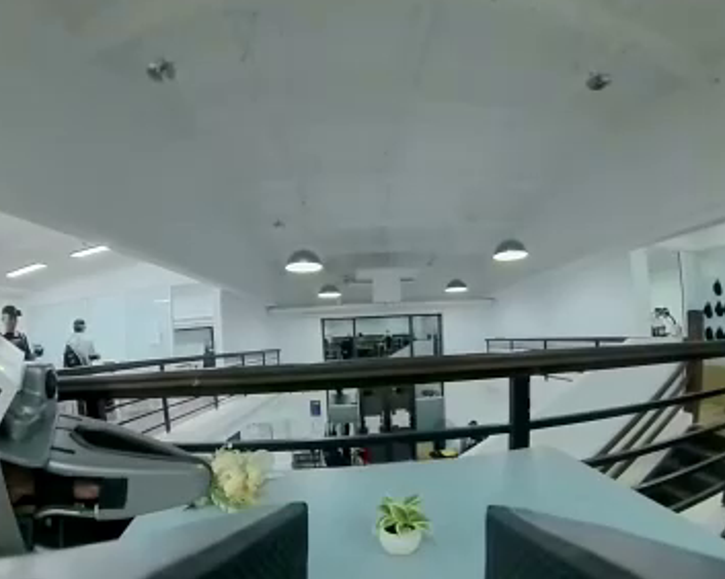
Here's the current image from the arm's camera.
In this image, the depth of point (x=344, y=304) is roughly 711.6 cm.
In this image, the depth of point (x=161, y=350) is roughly 499.2 cm.
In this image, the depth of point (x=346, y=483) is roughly 59.3 cm.
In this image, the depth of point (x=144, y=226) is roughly 322.4 cm.
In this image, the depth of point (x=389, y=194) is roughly 482.0 cm.
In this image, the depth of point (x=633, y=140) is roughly 268.3 cm.
